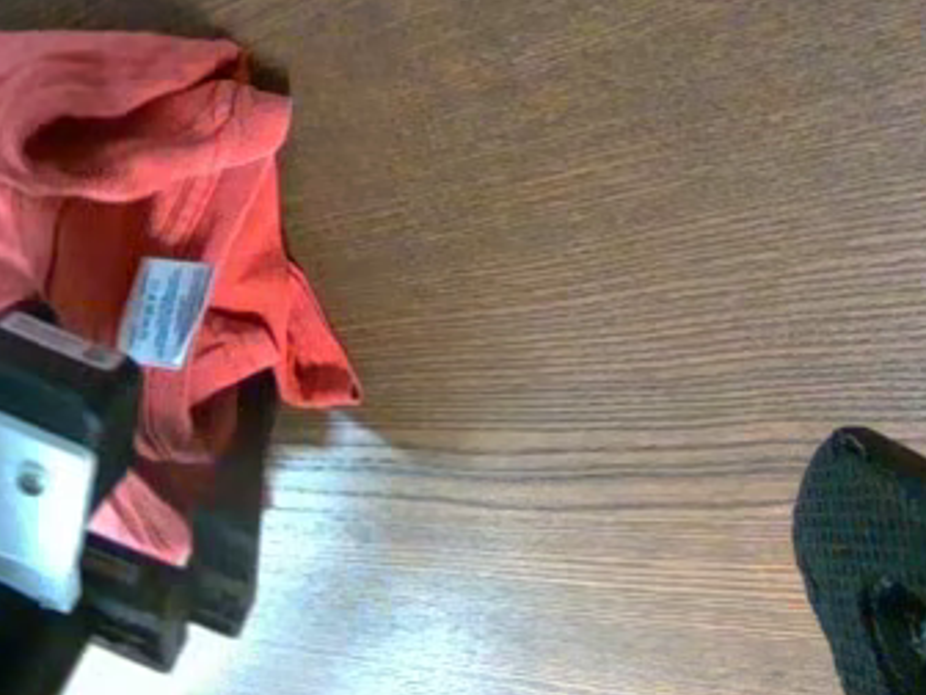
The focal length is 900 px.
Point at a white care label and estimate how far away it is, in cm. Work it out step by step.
Location: (166, 299)
Edges: (148, 364), (179, 261)
Apparent span = sqrt((179 - 148)^2 + (364 - 261)^2) = 108 px
True span ≈ 3.4 cm
Distance from the camera = focal length * true span / apparent span = 900 * 3.4 / 108 = 28.3 cm
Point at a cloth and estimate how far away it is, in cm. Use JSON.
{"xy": [34, 158], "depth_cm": 27.2}
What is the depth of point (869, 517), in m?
0.083
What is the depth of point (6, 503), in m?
0.210
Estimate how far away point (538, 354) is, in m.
0.270
